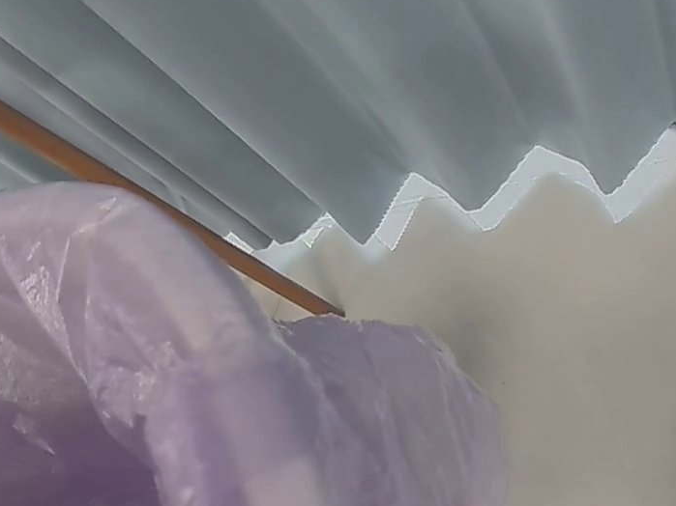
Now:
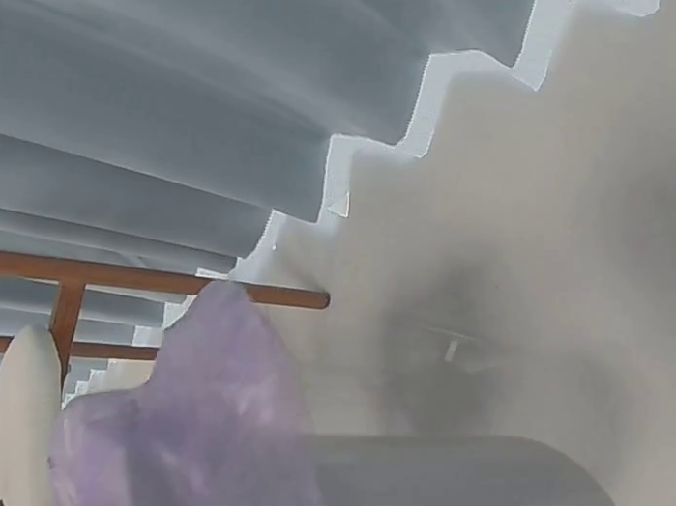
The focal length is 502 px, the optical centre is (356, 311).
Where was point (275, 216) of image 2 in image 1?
[325, 220]
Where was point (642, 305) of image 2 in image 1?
[624, 458]
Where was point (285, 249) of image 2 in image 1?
[321, 253]
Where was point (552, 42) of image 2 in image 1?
[650, 188]
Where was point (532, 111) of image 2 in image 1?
[603, 240]
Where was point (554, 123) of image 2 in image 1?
[619, 261]
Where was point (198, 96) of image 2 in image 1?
[313, 83]
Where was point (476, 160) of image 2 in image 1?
[533, 259]
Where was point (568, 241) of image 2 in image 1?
[583, 372]
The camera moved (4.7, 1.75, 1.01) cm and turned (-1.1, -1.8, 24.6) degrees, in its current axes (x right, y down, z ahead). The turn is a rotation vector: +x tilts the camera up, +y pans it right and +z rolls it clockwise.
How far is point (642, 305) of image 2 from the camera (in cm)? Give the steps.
In image 1: (624, 458)
Lens distortion: too large to triangulate
Estimated depth ≈ 45.7 cm
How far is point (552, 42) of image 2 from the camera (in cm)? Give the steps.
In image 1: (650, 188)
Lens distortion: too large to triangulate
Estimated depth ≈ 53.9 cm
